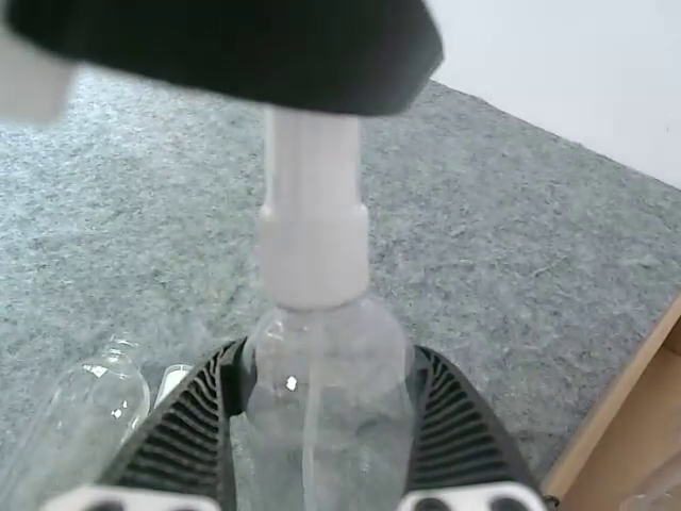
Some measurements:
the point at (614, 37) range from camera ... 369 millimetres
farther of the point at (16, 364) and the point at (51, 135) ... the point at (51, 135)
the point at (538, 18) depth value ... 402 millimetres
